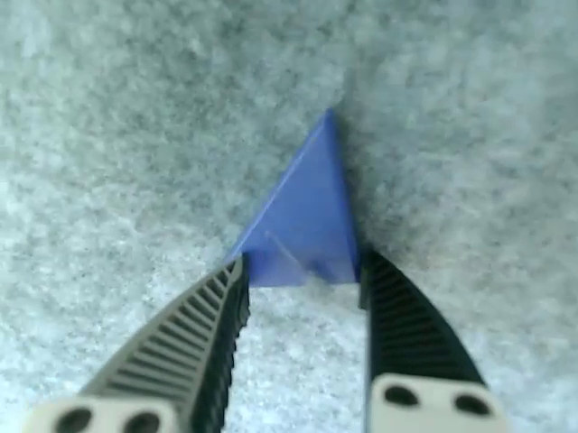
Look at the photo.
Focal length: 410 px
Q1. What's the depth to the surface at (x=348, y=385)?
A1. Approx. 15.9 cm

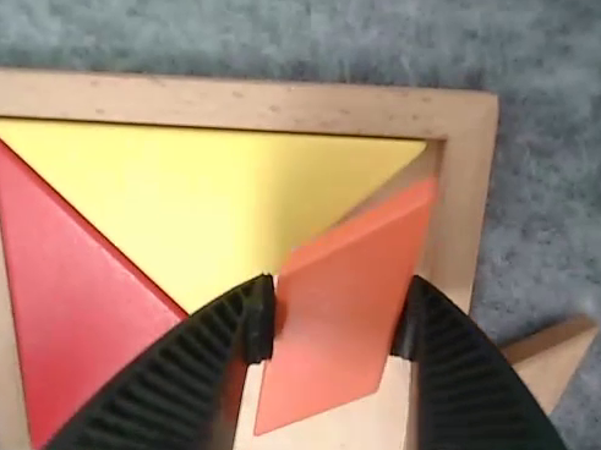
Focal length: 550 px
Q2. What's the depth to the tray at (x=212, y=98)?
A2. Approx. 12.2 cm

